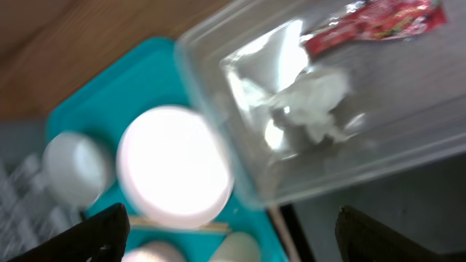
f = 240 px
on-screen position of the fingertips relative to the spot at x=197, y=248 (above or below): above
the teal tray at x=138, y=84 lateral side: left
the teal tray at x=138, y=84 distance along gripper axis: 11.1 in
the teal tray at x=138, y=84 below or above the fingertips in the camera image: above
